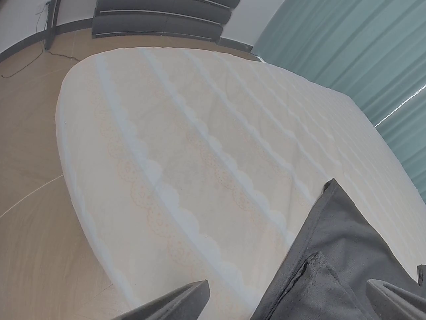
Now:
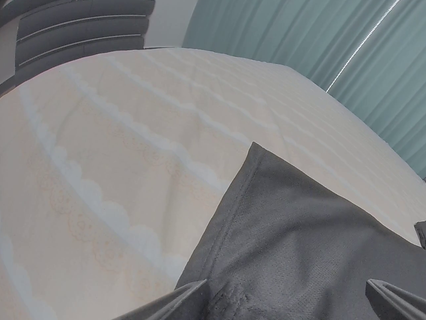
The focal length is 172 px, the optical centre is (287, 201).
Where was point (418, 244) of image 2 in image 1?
[416, 280]
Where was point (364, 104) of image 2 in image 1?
[406, 147]
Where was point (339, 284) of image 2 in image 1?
[360, 277]
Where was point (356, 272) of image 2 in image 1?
[368, 276]
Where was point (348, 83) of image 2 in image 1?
[396, 124]
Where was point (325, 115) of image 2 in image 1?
[371, 156]
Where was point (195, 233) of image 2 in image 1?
[300, 223]
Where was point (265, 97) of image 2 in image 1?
[333, 134]
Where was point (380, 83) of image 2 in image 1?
[425, 132]
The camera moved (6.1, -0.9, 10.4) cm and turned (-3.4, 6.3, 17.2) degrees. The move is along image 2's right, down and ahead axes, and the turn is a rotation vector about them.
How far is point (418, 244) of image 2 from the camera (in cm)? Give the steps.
Same point in image 1: (416, 280)
Lens distortion: too large to triangulate
Depth ≈ 32.0 cm
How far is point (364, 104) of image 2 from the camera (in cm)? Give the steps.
Same point in image 1: (406, 147)
Lens distortion: too large to triangulate
Depth ≈ 121.2 cm
